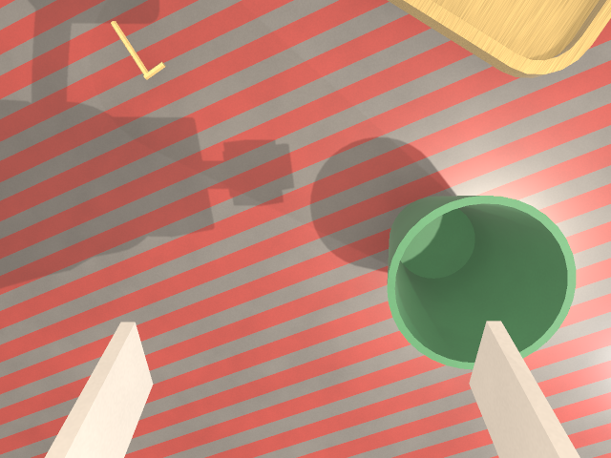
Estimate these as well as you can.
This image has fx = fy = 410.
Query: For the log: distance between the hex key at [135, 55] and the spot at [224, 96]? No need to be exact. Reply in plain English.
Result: About 0.05 m.
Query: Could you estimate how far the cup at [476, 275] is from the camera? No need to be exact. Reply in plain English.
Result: The depth is 0.21 m.
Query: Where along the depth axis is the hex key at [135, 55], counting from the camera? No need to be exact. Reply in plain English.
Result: It's 0.22 m away.
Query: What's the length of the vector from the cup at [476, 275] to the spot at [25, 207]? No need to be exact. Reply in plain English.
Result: My estimate is 0.26 m.
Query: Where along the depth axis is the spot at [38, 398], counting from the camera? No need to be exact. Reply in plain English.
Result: About 0.27 m from the camera.
